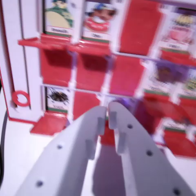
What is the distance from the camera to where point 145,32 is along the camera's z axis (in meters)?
0.107

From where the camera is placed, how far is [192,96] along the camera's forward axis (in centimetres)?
13.4

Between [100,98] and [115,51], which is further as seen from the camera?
[100,98]

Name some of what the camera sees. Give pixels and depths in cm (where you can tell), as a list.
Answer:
- white board (12,61): 12.6 cm
- red ring (21,98)
- blurred purple card (124,100): 14.0 cm

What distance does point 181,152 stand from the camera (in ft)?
0.441

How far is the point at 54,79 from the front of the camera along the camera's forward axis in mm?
131

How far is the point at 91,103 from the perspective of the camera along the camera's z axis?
5.64 inches

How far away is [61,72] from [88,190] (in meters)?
0.125

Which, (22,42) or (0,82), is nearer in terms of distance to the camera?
(22,42)

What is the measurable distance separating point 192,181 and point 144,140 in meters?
0.139

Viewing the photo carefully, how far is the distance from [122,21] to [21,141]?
0.164 metres

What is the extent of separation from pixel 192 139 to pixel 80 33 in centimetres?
15.2

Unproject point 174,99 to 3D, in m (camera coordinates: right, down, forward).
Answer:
(0.071, 0.002, 0.135)

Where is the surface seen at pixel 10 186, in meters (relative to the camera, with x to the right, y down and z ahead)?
(-0.092, 0.094, 0.149)

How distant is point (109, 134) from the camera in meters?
0.146

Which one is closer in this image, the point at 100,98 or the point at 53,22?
the point at 53,22

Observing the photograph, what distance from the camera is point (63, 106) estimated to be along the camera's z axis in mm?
155

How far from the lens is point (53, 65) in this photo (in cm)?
12.5
